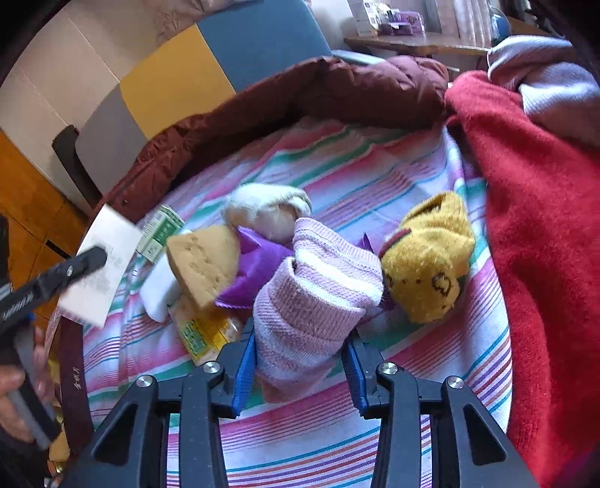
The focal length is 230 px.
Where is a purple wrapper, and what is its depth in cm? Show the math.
Location: (255, 266)
Edges: (243, 309), (266, 240)
Span in pixels = sqrt((266 - 243)^2 + (309 - 240)^2) = 73 px
Real span ≈ 5.0 cm
Depth = focal length * real span / span in pixels = 230 * 5.0 / 73 = 15.8 cm
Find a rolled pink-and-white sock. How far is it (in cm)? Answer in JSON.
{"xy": [311, 307], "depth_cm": 8.7}
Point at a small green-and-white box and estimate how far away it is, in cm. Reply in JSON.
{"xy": [159, 233], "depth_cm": 25.2}
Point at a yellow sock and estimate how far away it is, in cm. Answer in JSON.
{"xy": [428, 258], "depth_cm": 10.2}
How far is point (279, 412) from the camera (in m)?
0.134
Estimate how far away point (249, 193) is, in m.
0.191
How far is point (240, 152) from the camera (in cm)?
31.2
